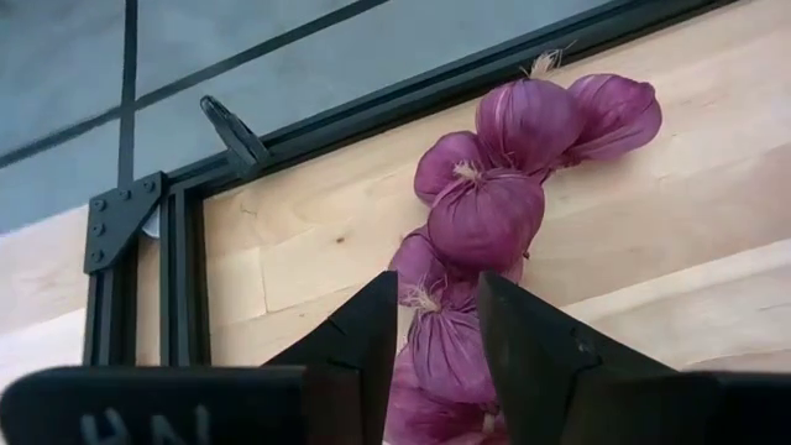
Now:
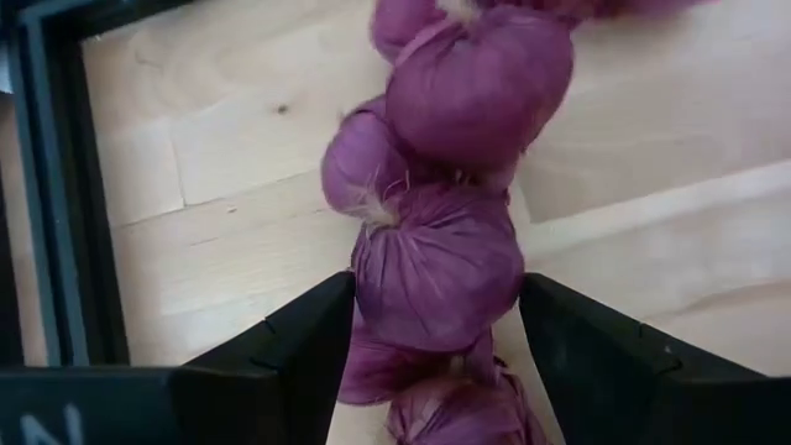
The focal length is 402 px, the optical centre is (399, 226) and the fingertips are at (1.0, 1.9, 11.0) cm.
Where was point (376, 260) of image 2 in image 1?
[425, 334]
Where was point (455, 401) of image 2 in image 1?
out of view
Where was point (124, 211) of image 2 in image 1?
[221, 318]
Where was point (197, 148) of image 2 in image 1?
[277, 270]
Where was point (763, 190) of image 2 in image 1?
[702, 282]
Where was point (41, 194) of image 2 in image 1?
[169, 303]
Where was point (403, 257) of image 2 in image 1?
[443, 332]
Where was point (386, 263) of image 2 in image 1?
[431, 336]
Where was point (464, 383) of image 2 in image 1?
[492, 436]
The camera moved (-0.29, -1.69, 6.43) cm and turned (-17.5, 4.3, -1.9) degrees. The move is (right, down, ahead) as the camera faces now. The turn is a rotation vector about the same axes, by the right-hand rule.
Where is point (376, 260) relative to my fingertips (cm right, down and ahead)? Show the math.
Same point in image 1: (425, 334)
Lens distortion: small
With the camera's turn undone = (425, 334) rotated by (17.5, -4.3, 1.9) degrees = (393, 209)
Disparity in y = 209 - 260 = -51 px
Pixels from centre = 209 - 226 = -17 px
Depth = (focal length * move down - pixels from centre * move ahead) / disparity = (402 * (-1.69) - (-17) * 6.43) / (-51) = (-679.38 - (-109.31)) / (-51) = -570.07 / (-51) = 11.2 cm
Right of the camera = (x - centre x) * depth / focal length = (376 - 399) * 11.2 / 402 = -0.6 cm
Down from the camera = (y - centre y) * depth / focal length = (260 - 226) * 11.2 / 402 = 0.9 cm
From the fingertips = (right, down, depth) - fingertips = (-0.6, 0.9, 11.2) - (1.0, 1.9, 11.0) = (-1.6, -1.0, 0.2) cm
Between the fingers? maybe
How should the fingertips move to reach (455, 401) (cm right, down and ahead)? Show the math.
Same point in image 1: out of view, so can't triangulate
Depth: about 11.7 cm
Right of the camera = (x - centre x) * depth / focal length = (455 - 399) * 11.7 / 402 = 1.6 cm
Down from the camera = (y - centre y) * depth / focal length = (401 - 226) * 11.7 / 402 = 5.1 cm
From the fingertips = (right, down, depth) - fingertips = (1.6, 5.1, 11.7) - (1.0, 1.9, 11.0) = (0.6, 3.2, 0.7) cm
Between the fingers? no
